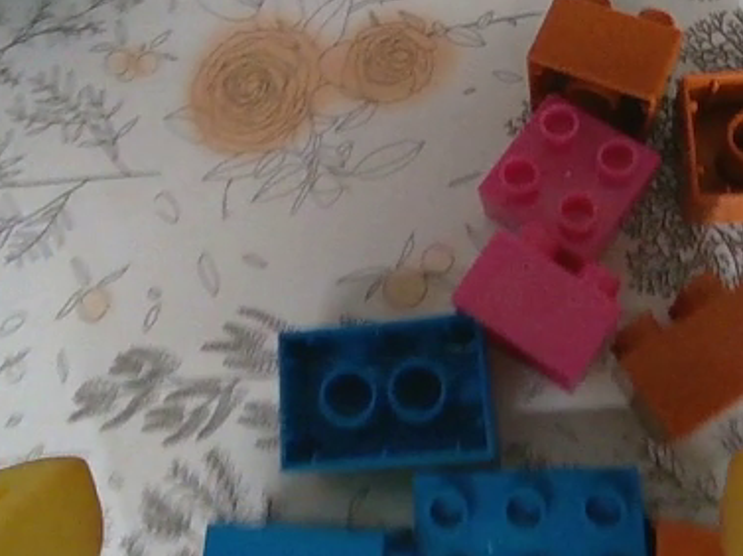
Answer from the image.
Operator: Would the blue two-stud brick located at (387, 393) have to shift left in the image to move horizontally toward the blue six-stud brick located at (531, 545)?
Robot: no
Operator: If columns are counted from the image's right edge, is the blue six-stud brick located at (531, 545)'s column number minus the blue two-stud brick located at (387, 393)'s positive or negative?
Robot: negative
